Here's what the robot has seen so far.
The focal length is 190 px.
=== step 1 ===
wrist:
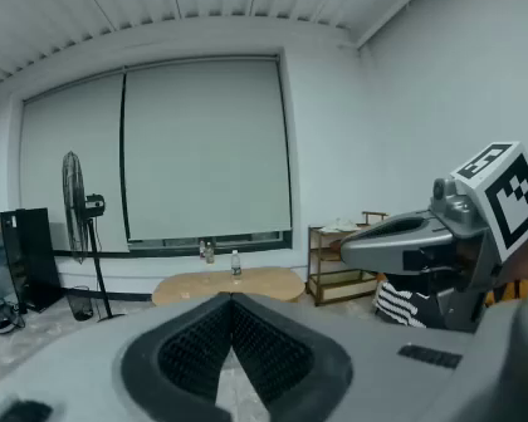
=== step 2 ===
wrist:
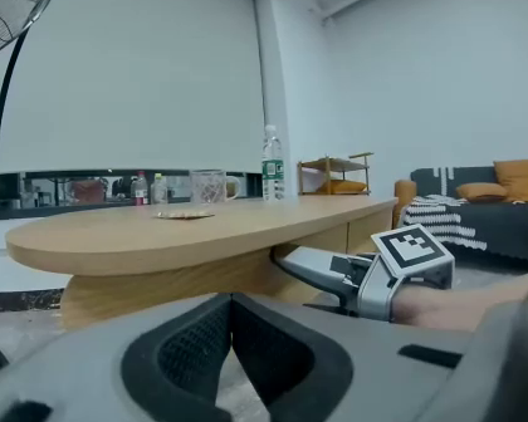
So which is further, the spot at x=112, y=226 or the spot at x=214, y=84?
spot at x=214, y=84
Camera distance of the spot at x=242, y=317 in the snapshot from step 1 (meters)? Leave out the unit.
0.10
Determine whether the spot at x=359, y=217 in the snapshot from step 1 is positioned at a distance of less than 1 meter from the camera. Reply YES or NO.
NO
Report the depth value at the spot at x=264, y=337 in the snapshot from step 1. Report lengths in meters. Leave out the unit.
0.08
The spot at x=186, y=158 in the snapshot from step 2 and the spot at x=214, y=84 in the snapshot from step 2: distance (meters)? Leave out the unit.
0.59
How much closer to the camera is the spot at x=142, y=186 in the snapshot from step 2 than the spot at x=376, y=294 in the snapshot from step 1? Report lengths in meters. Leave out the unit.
0.49
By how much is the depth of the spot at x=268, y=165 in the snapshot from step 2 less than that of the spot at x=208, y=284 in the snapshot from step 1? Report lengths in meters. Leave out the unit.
0.69
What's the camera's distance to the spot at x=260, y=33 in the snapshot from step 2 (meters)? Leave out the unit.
1.37
